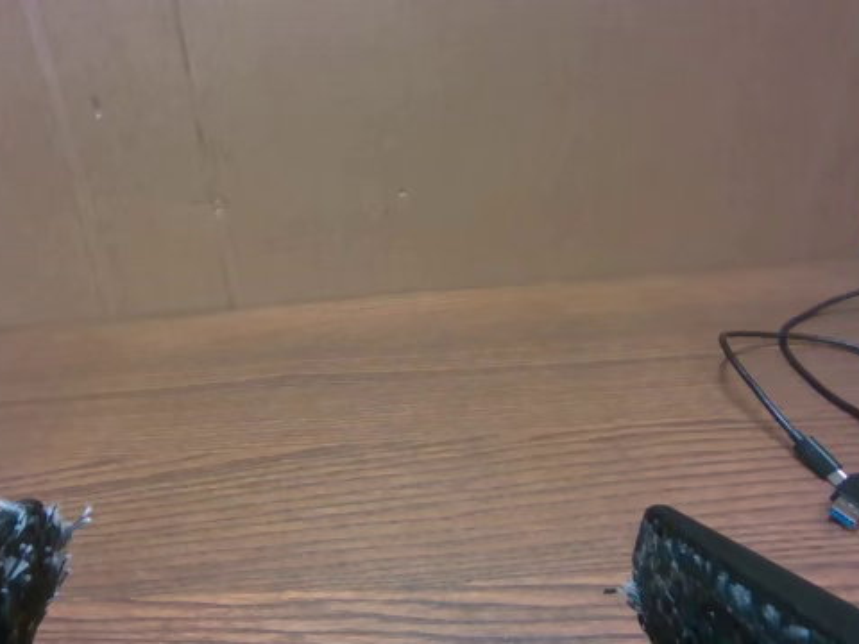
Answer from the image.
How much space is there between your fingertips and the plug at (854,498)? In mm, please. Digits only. 342
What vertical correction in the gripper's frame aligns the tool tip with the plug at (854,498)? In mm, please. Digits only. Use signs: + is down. 141
